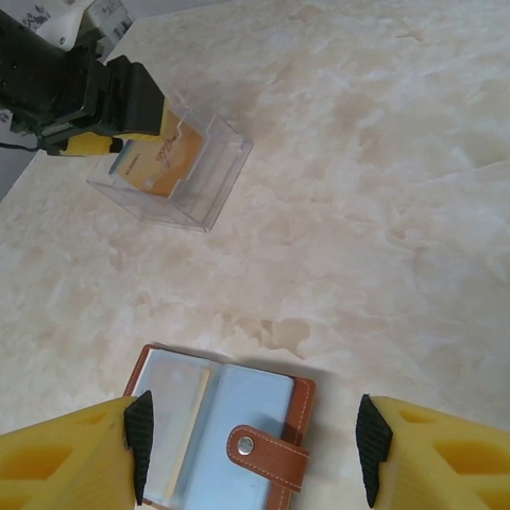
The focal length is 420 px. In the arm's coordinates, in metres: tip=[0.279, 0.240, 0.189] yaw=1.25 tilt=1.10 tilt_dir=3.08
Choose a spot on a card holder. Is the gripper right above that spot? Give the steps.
Card holder: pixel (261, 446)
Spot straight below the gripper: (396, 487)
Offset right in the picture ≈ -0.063 m
Offset up in the picture ≈ 0.020 m
Picture right, in the arm's axes = (cos(yaw), sin(yaw)) = (cos(1.25), sin(1.25)) = (0.315, 0.949)
Picture up, in the arm's axes = (-sin(yaw), cos(yaw)) = (-0.949, 0.315)
Move = offset right × picture right + offset up × picture up = -0.063 × (0.315, 0.949) + 0.020 × (-0.949, 0.315) = (-0.039, -0.053) m
Goal = tip + move = (0.279, 0.240) + (-0.039, -0.053) = (0.240, 0.187) m
Distance to move = √((-0.039)² + (-0.053)²) = 0.066 m
Lined up (within 0.02 m)? 0.066 ≥ 0.02, so no
